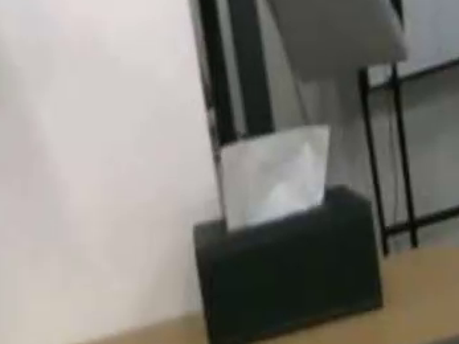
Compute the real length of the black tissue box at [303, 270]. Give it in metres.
0.194 m

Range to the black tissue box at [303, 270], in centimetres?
70.7 cm

